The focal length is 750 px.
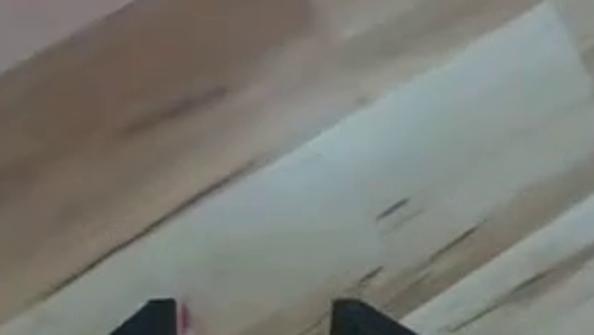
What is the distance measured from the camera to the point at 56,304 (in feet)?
0.488

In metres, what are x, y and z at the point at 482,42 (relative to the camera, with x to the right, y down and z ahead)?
(0.041, -0.028, 0.177)

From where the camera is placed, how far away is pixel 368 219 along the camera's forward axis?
0.549 ft

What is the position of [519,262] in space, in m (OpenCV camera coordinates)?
(0.050, 0.022, 0.176)

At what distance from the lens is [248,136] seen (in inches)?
6.35

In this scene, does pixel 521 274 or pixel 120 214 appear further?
pixel 521 274

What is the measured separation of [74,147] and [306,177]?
0.050 metres

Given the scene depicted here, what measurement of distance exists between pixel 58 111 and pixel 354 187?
6.6 cm

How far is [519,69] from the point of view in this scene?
0.586 ft

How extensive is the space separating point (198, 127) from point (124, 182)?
20 mm

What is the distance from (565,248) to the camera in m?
0.180

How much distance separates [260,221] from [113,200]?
0.032m

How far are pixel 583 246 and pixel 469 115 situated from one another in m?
0.041

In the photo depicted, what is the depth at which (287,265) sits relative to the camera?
0.532 feet

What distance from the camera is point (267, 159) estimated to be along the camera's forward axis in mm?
162

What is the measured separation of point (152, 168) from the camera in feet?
0.510

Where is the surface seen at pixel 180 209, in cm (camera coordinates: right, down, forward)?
(-2.5, 0.9, 15.7)

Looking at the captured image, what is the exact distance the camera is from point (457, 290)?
172mm

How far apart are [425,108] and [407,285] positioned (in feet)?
0.130
